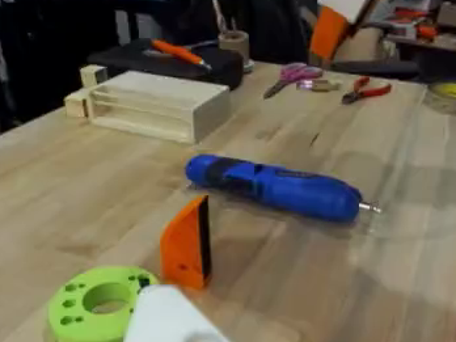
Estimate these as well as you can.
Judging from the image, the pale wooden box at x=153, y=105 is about 21cm long.
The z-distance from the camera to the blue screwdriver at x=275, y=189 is 51cm.
